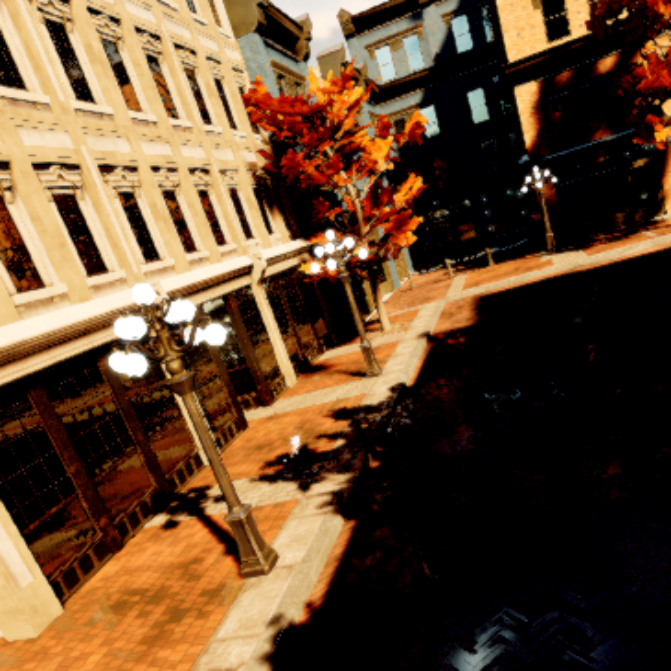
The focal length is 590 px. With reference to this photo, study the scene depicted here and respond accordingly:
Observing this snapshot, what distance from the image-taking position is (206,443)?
273 inches

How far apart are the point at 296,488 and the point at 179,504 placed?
8.07 ft

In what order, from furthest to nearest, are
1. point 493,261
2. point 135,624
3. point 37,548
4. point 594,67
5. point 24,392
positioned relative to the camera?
1. point 493,261
2. point 594,67
3. point 24,392
4. point 37,548
5. point 135,624

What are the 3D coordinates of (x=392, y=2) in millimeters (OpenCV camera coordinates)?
(3585, -19084, 37457)

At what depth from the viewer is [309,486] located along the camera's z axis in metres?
9.35

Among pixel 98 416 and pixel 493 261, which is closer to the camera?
pixel 98 416

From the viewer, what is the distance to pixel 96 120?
12.4 m

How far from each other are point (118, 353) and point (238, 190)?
11.3m

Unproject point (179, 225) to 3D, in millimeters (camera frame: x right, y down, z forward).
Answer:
(-3431, -2348, 14123)

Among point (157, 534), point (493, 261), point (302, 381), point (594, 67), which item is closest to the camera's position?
point (157, 534)

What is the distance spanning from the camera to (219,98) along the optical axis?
17.7 meters

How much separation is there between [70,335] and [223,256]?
655 cm

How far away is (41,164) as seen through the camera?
10.6m

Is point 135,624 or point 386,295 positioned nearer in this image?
point 135,624

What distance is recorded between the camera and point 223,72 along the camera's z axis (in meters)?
18.8

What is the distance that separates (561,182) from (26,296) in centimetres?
2400

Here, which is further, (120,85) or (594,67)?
(594,67)

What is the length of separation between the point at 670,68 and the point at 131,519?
22038 millimetres

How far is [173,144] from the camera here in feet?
47.7

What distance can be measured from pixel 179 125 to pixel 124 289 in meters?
5.53

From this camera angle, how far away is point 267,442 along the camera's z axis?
41.1 ft

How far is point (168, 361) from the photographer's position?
676 centimetres

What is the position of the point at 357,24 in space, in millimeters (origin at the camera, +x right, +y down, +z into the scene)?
(1586, -18325, 38590)
